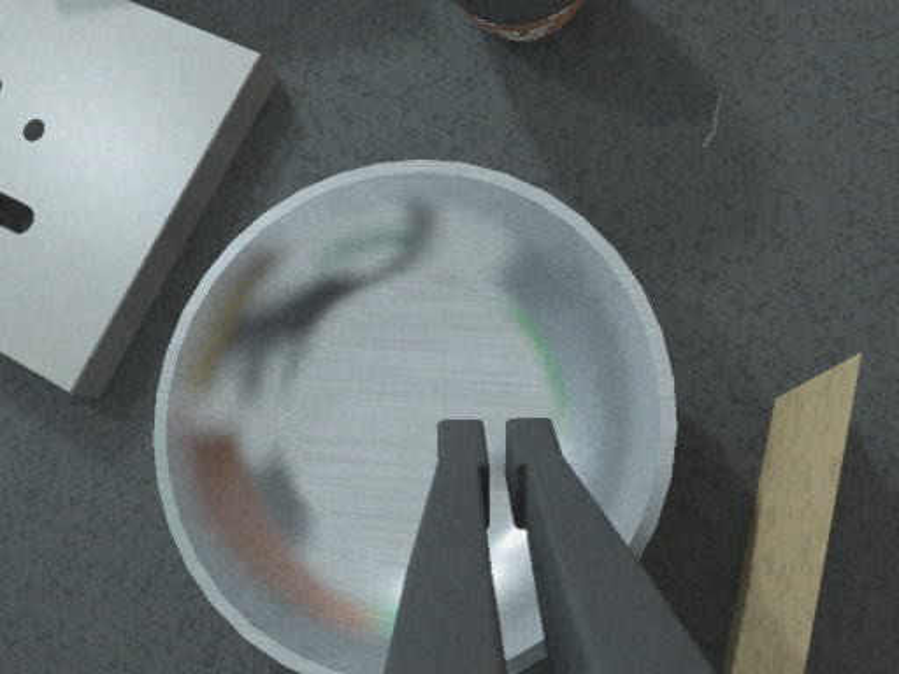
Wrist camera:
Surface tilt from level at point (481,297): 21 degrees
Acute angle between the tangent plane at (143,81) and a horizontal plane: 0 degrees
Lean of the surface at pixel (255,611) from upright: 30 degrees
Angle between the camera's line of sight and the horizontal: 74 degrees
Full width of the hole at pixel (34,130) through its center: 0.7 cm
